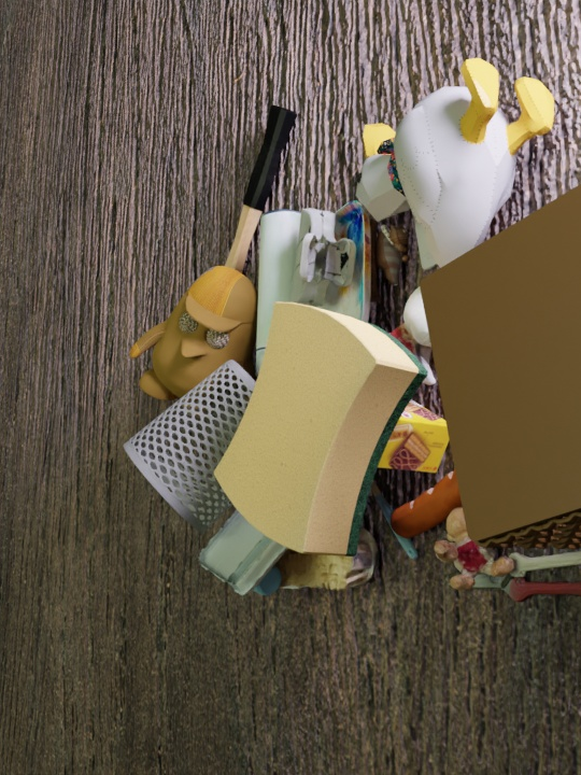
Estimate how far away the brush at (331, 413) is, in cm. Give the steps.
Edge pixels: (362, 320), (280, 544)
Real size parallel to the image plane ≈ 26.5 cm
Apparent size = √((362 - 280)² + (544 - 320)²) = 239 px
Focal length ≈ 990 px
Distance = focal length · real size / apparent size = 990 · 26.5 / 239 = 109.8 cm
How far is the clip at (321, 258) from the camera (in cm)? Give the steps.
Edge pixels: (339, 210), (328, 308)
Real size parallel to the image plane ≈ 12.5 cm
Apparent size = √((339 - 328)² + (308 - 210)²) = 99 px
Distance = focal length · real size / apparent size = 990 · 12.5 / 99 = 125.0 cm
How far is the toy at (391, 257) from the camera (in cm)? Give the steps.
Edge pixels: (393, 218), (393, 293)
Real size parallel to the image plane ≈ 9.2 cm
Apparent size = 293 - 218 = 75 px
Distance = focal length · real size / apparent size = 990 · 9.2 / 75 = 121.4 cm
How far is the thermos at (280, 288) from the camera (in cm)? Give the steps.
Edge pixels: (271, 211), (258, 374)
Real size parallel to the image plane ≈ 22.4 cm
Apparent size = √((271 - 258)² + (374 - 211)²) = 164 px
Distance = focal length · real size / apparent size = 990 · 22.4 / 164 = 135.2 cm
